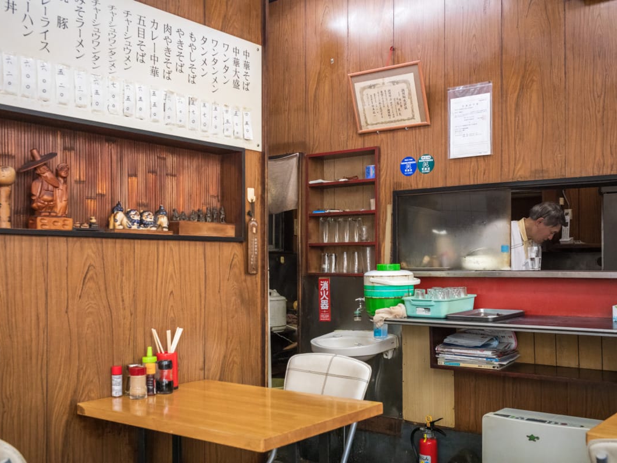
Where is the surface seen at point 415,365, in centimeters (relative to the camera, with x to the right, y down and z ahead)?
(74, 93, 440)

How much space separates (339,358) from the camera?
2843mm

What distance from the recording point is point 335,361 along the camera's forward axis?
9.32 feet

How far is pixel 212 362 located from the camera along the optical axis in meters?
3.21

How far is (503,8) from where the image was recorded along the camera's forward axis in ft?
13.3

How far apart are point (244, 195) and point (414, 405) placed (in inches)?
80.2

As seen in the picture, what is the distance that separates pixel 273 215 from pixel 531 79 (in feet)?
7.40

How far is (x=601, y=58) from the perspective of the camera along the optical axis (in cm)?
368

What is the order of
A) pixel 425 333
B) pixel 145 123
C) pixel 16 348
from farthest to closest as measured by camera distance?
pixel 425 333, pixel 145 123, pixel 16 348

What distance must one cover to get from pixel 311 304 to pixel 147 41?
8.44 feet

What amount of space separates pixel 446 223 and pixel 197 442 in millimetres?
2123

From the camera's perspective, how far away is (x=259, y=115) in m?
3.48

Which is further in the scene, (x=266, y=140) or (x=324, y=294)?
(x=324, y=294)

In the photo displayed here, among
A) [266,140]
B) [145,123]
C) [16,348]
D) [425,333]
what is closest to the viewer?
[16,348]

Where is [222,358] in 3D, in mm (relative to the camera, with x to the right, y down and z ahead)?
(-441, 652, 3266)

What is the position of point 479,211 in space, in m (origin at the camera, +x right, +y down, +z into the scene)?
(1.11, -0.13, 4.11)

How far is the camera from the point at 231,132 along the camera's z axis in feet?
10.9

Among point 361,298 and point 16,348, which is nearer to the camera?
point 16,348

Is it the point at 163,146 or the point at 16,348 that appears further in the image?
the point at 163,146

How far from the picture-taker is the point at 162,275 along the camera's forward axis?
302cm

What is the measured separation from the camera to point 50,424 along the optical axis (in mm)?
2572

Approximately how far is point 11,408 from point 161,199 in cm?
119

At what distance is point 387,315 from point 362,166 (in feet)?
4.36
